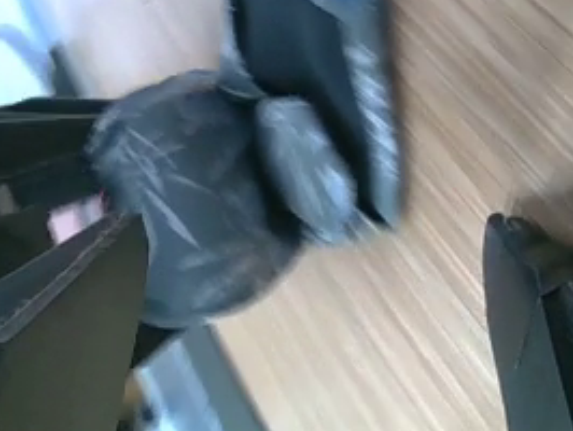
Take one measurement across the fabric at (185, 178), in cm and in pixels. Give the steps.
Actual span: about 6.1 cm
Edges: (151, 87), (234, 309)
Span in the image = sqrt((234 - 151)^2 + (309 - 87)^2) = 237 px
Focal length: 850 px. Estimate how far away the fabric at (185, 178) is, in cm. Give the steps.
Distance = focal length * actual span / span in the image = 850 * 6.1 / 237 = 21.9 cm
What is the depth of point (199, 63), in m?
0.309
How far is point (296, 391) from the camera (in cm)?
35.4
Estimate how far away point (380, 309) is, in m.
0.226
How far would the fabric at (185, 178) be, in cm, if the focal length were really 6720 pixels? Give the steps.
Distance = focal length * actual span / span in the image = 6720 * 6.1 / 237 = 173.0 cm
